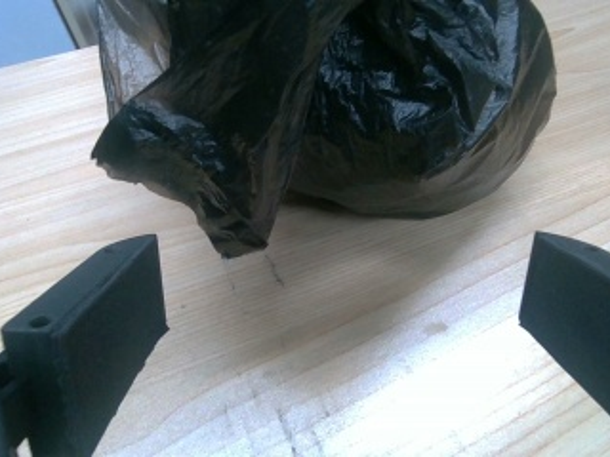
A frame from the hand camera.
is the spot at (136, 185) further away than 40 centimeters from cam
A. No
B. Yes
A.
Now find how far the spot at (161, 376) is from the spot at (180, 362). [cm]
0.9 centimeters
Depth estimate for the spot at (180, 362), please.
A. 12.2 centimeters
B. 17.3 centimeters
B.
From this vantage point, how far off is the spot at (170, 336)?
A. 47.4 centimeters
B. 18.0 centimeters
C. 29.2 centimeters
B.
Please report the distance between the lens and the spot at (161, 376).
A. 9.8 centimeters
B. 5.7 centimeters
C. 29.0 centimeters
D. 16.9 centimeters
D.
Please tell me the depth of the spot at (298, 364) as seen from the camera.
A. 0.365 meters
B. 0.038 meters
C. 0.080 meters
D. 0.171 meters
D.
